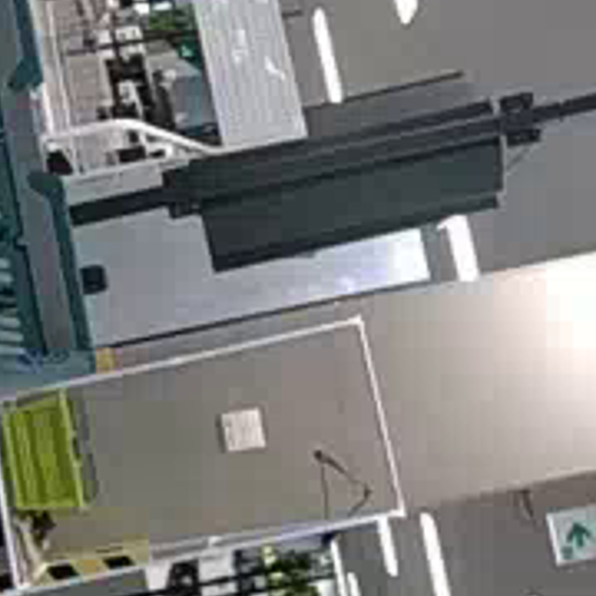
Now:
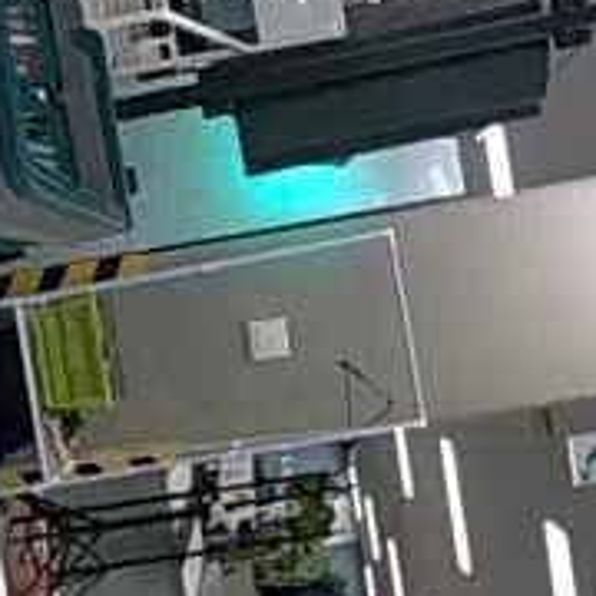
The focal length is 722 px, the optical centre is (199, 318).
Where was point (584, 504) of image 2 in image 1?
[569, 582]
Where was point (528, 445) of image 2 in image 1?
[508, 522]
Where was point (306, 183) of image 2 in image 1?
[275, 275]
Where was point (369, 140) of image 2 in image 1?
[334, 234]
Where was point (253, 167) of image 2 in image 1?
[220, 263]
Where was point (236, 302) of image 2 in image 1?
[209, 395]
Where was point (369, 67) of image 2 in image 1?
[326, 168]
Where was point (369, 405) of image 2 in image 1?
[346, 495]
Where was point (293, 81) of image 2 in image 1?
[256, 182]
